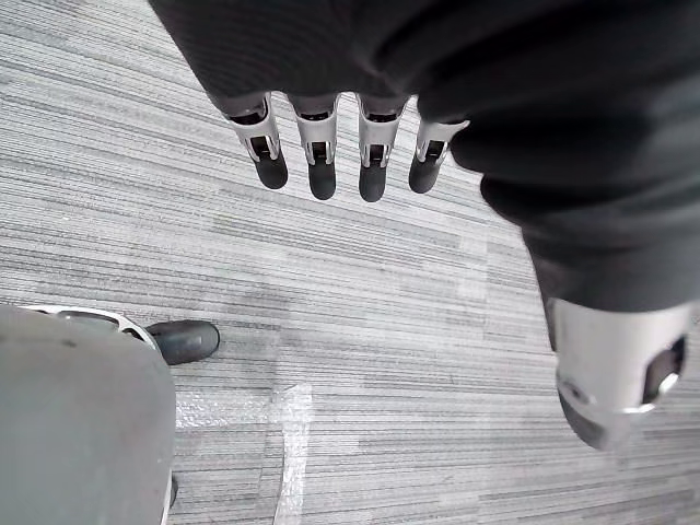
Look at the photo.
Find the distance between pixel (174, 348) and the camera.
20.5 in

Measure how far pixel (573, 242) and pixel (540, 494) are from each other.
36.5 in

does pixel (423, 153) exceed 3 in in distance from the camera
Yes

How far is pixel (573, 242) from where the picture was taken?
2.7 in

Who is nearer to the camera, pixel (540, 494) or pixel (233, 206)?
Pixel (233, 206)

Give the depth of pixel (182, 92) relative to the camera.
23.8 in

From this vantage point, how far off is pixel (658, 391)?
3.3 in

